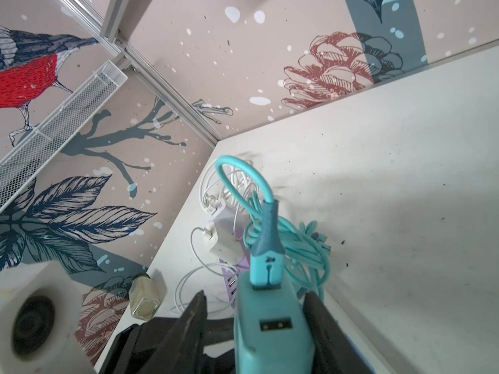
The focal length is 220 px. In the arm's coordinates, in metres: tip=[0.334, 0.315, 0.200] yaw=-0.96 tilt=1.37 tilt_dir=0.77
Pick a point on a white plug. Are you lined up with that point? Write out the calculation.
White plug: pixel (221, 243)
Spot straight below the gripper: (255, 302)
Gap right in the picture ≈ -0.142 m
Gap up in the picture ≈ 0.141 m
Picture right, in the arm's axes = (cos(yaw), sin(yaw)) = (cos(-0.96), sin(-0.96)) = (0.574, -0.819)
Picture up, in the arm's axes = (-sin(yaw), cos(yaw)) = (0.819, 0.574)
Move = gap right × picture right + gap up × picture up = -0.142 × (0.574, -0.819) + 0.141 × (0.819, 0.574) = (0.034, 0.197) m
New position = tip + move = (0.334, 0.315) + (0.034, 0.197) = (0.368, 0.512) m
Distance to move = √(0.034² + 0.197²) = 0.200 m
Lined up (within 0.02 m)? 0.200 ≥ 0.02, so no
